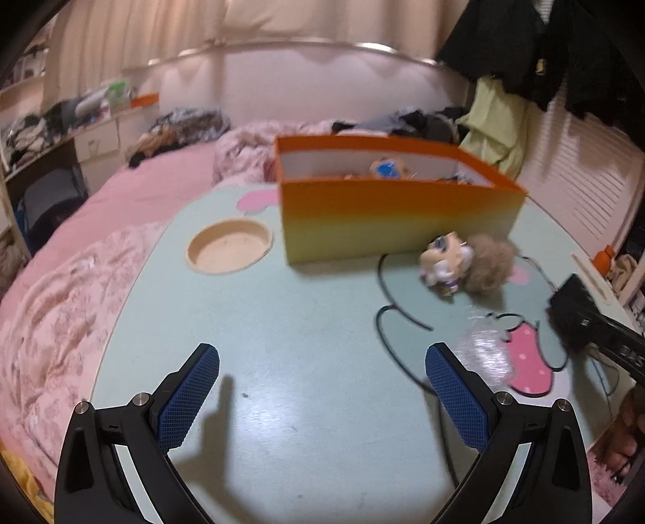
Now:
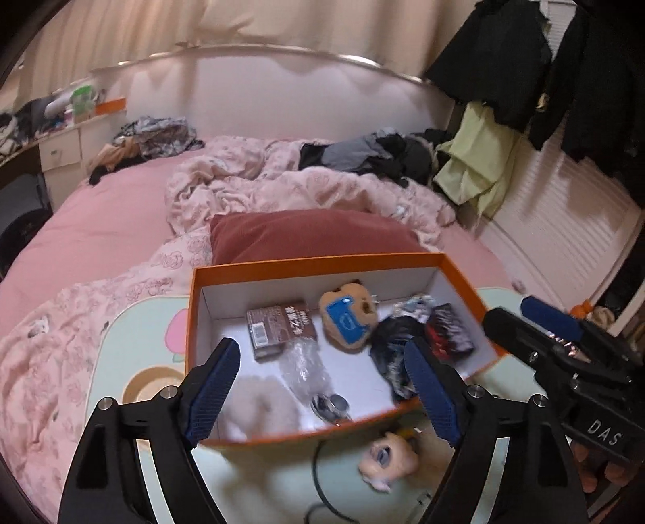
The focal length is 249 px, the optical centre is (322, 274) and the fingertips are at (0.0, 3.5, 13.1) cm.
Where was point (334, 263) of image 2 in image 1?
[379, 142]
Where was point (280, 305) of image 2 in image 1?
[340, 174]
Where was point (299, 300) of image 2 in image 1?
[354, 174]
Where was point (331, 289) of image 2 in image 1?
[379, 159]
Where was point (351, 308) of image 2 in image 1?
[395, 167]
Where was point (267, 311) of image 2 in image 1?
[330, 176]
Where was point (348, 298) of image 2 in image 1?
[393, 162]
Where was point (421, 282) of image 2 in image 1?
[448, 171]
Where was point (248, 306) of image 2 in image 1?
[315, 173]
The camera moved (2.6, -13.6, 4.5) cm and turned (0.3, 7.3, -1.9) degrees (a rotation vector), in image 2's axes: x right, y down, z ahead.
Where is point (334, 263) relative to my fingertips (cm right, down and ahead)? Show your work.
Same point in image 1: (379, 142)
Lens distortion: too large to triangulate
Depth ≈ 20.9 cm
Right of the camera = (x - centre x) * depth / focal length = (334 - 322) * 20.9 / 249 = 1.0 cm
Down from the camera = (y - centre y) * depth / focal length = (263 - 274) * 20.9 / 249 = -0.9 cm
From the fingertips = (right, down, depth) - fingertips = (1.0, -0.9, 20.9) - (0.0, 3.5, 13.1) = (1.0, -4.4, 7.8) cm
Between the fingers? no
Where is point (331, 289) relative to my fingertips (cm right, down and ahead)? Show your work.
Same point in image 1: (379, 159)
Lens distortion: too large to triangulate
Depth ≈ 22.4 cm
Right of the camera = (x - centre x) * depth / focal length = (331 - 322) * 22.4 / 249 = 0.8 cm
Down from the camera = (y - centre y) * depth / focal length = (289 - 274) * 22.4 / 249 = 1.3 cm
From the fingertips = (right, down, depth) - fingertips = (0.8, 1.3, 22.4) - (0.0, 3.5, 13.1) = (0.8, -2.2, 9.3) cm
Between the fingers? no
